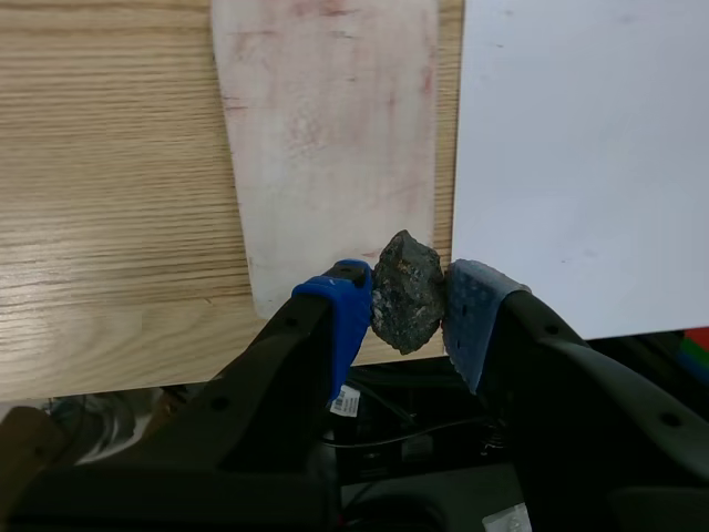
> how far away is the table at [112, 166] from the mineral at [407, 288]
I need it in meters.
0.096
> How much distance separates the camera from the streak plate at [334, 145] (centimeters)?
12.6
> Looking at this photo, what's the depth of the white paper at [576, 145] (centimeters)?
15.1
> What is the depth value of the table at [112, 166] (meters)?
0.130
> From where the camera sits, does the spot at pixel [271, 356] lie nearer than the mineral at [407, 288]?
yes
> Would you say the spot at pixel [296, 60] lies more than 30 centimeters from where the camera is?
no
